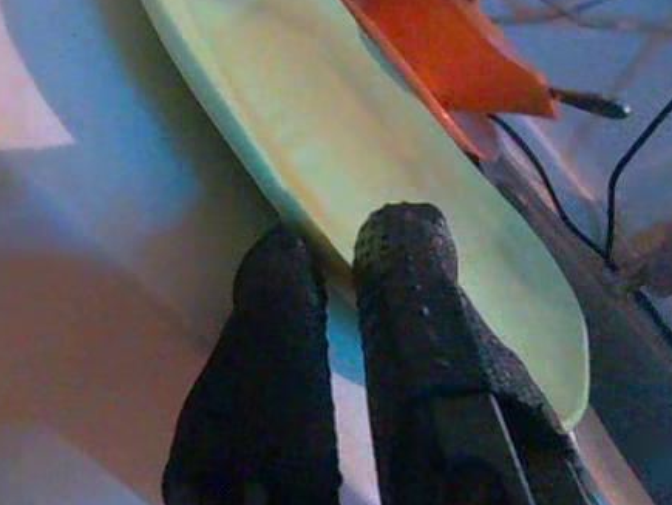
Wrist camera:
Quick one: depth of point 454,189 (cm)? Roughly is fine.
Answer:
25 cm
From the camera's point of view, how much farther is point 539,82 than point 178,161 (cm)? Roughly is fine.
Answer:
22 cm
For this image, determine the depth of point 584,10. I need it in cm. Roughly is fine.
Answer:
54 cm
distance from point 450,40 to point 178,161 (cm)? Roughly is fine.
Answer:
25 cm
Distance between point 454,189 and point 539,82 please
I need it in cm. Roughly is fine.
Answer:
12 cm
depth check: point 183,459 beyond point 450,40? Reply YES or NO.
Answer:
NO
is the camera less than 15 cm away from point 546,314
Reply YES or NO.
Answer:
NO
